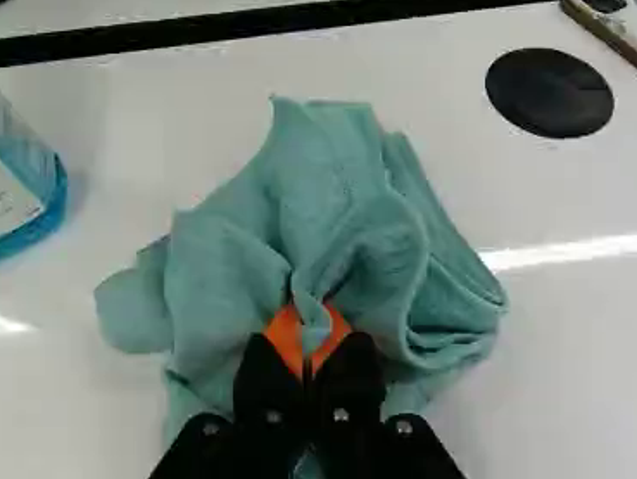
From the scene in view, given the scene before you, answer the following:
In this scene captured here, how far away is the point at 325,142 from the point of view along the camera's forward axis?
0.565 feet

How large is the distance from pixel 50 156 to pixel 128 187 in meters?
0.046

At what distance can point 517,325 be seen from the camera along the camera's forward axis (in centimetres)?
22.8

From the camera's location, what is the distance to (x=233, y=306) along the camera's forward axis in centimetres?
15.5

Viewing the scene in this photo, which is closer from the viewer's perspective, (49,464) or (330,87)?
(49,464)

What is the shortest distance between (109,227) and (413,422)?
0.211 m

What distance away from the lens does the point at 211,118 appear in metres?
0.292

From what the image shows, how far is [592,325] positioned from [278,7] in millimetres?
322

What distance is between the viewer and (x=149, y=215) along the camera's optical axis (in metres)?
0.254

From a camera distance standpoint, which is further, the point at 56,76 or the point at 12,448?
the point at 56,76

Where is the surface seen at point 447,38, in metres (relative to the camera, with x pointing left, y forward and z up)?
(-0.102, 0.334, 0.159)

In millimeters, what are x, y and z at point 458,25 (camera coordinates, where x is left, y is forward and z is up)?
(-113, 341, 173)

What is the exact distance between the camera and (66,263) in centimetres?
23.8

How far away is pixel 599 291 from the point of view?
0.784 ft

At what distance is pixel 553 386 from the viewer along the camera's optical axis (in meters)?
0.214

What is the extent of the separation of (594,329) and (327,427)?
0.599 ft

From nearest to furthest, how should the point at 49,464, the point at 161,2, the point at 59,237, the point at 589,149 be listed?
1. the point at 49,464
2. the point at 59,237
3. the point at 589,149
4. the point at 161,2
